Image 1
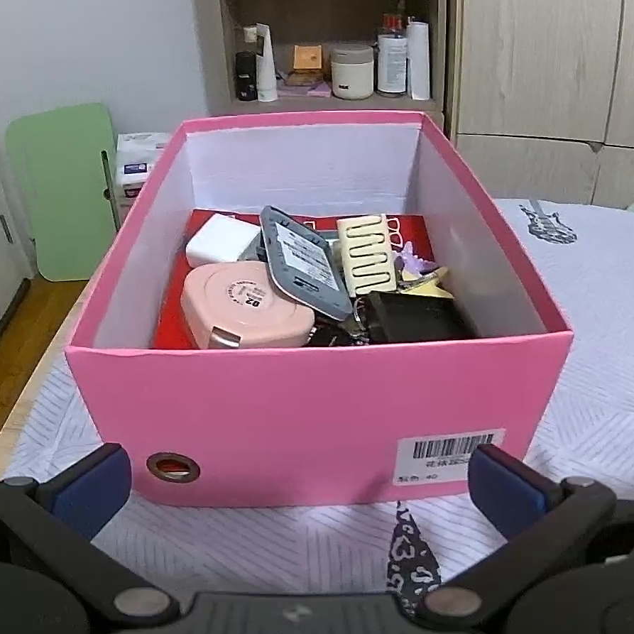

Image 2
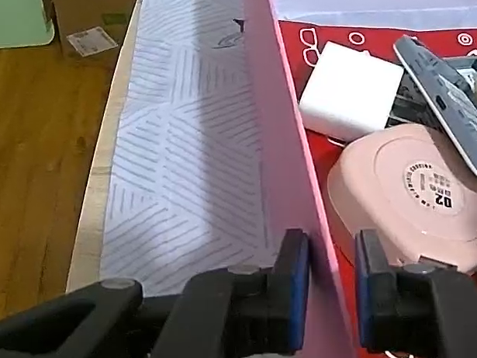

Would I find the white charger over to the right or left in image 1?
Left.
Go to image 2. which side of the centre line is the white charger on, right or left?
Right.
